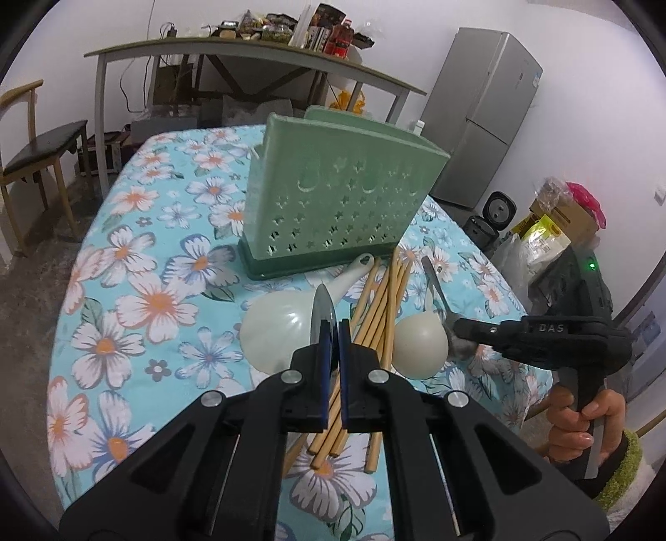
Operator: From this vantage point, how far off is the surface at (455, 74) (m)? A rough figure will do.
Robot: The surface at (455, 74) has a depth from the camera of 1.5 meters.
Operator: Estimate, in the real 3D scene, the distance from the surface at (289, 405) to the surface at (468, 254). Report lengths in m. A rough figure will do.
Robot: Taking depth into account, the surface at (289, 405) and the surface at (468, 254) are 0.4 meters apart.
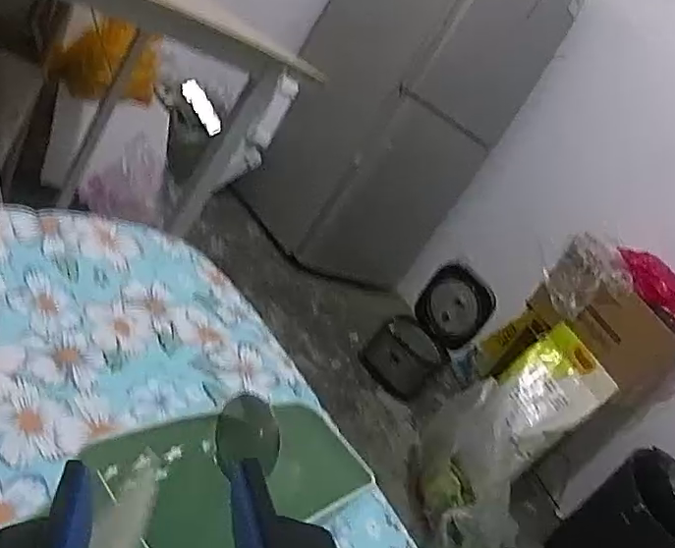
Operator: From this vantage point, how far off is the surface at (600, 264) (m)? A rough figure will do.
Robot: The surface at (600, 264) has a depth from the camera of 1.7 meters.
Operator: Estimate, in the real 3D scene, the distance from the surface at (516, 467) to the surface at (494, 235). Report lengths in m. A rough figure will do.
Robot: Taking depth into account, the surface at (516, 467) and the surface at (494, 235) are 1.0 meters apart.
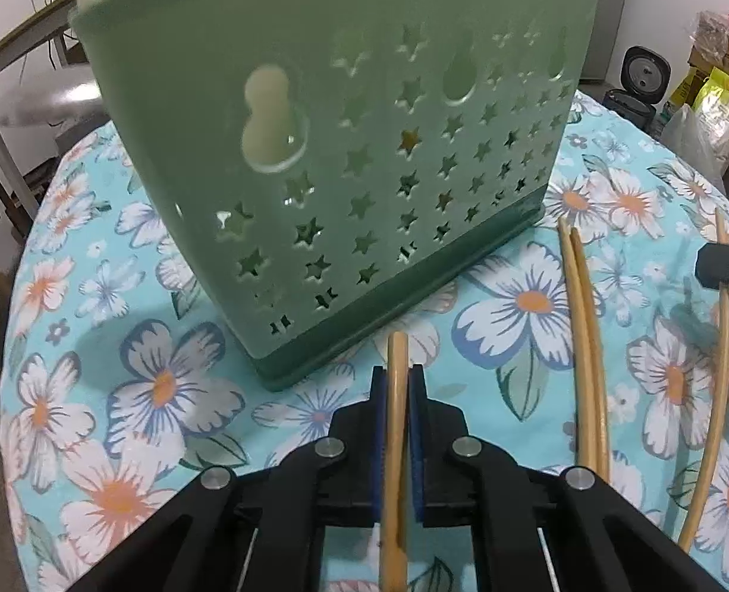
Operator: From this vantage point, how far off is the surface at (624, 50) (m)? A rough figure will do.
Robot: The surface at (624, 50) has a depth from the camera of 1.3 meters.
Operator: Estimate, in the real 3D scene, the distance from the surface at (326, 93) to the surface at (484, 425). Report lengths in m. A rough figure will do.
Robot: Taking depth into account, the surface at (326, 93) and the surface at (484, 425) are 0.1 meters apart.
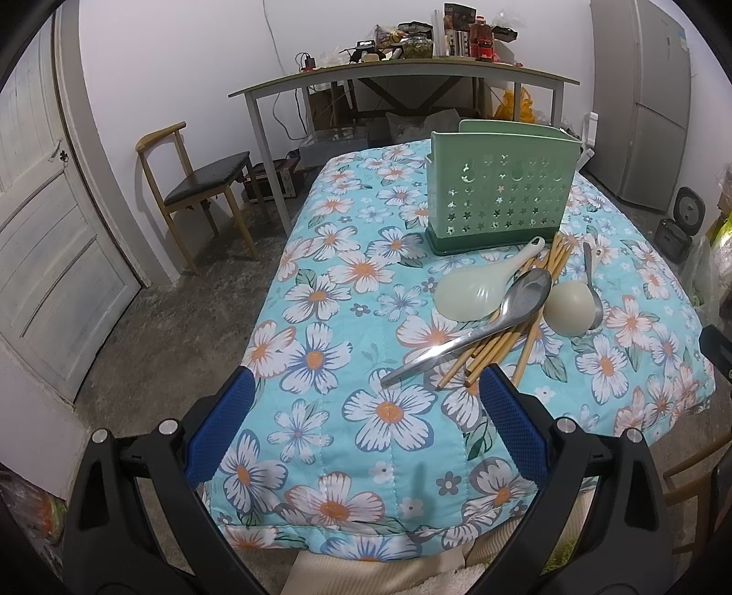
Operator: From this vantage point, how far off is the surface at (380, 350) (m)? A rough figure will do.
Robot: The surface at (380, 350) has a depth from the camera of 0.2 meters.
Operator: Estimate, in the real 3D scene, the distance from the surface at (485, 503) to the surface at (183, 150). Report lengths in m. A rough figure will do.
Robot: Taking depth into account, the surface at (485, 503) and the surface at (183, 150) are 1.6 meters apart.
